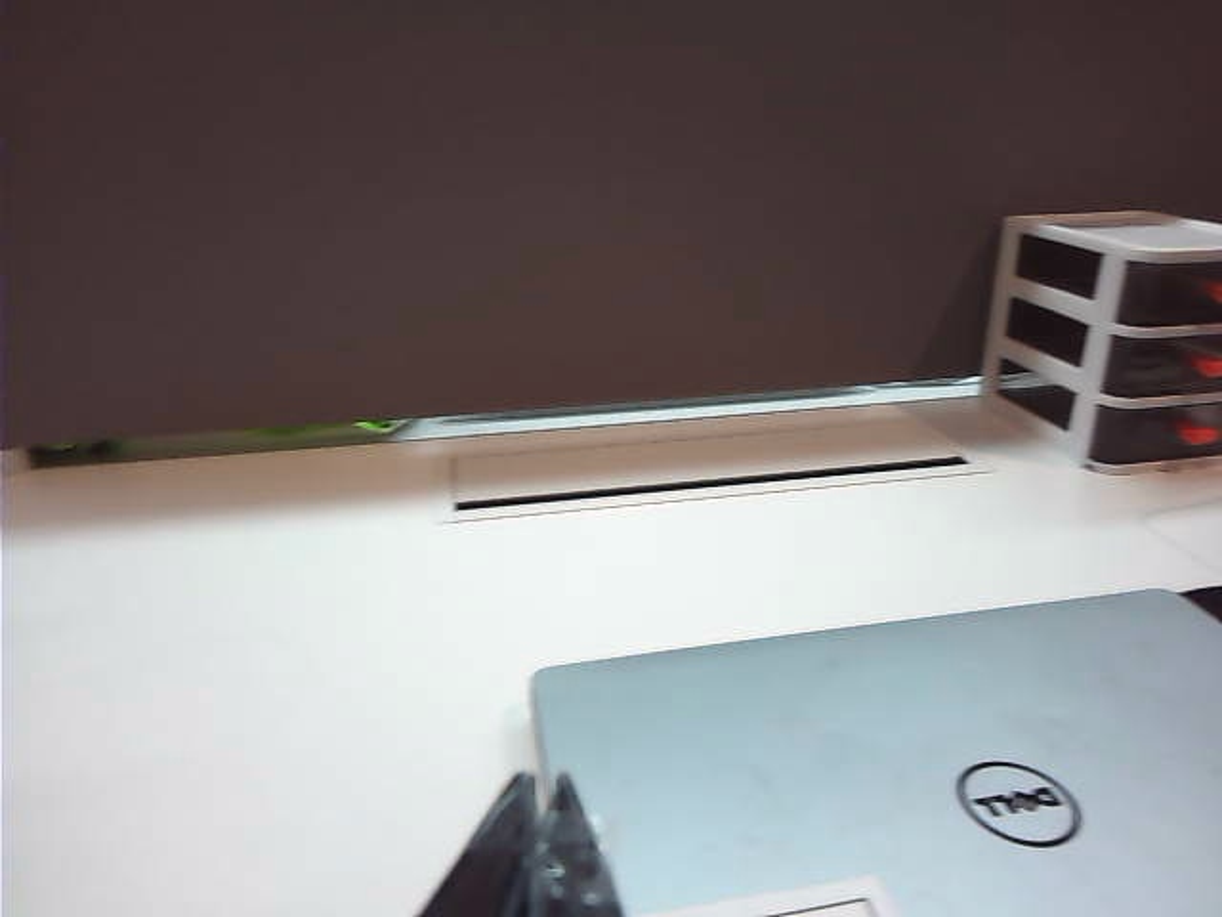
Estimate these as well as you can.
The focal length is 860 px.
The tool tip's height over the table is 18 cm.
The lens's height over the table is 25 cm.
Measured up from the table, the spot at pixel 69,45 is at 28 cm.
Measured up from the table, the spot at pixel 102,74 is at 26 cm.
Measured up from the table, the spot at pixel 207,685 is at 0 cm.
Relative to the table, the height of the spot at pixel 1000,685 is 2 cm.
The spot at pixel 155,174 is 20 cm above the table.
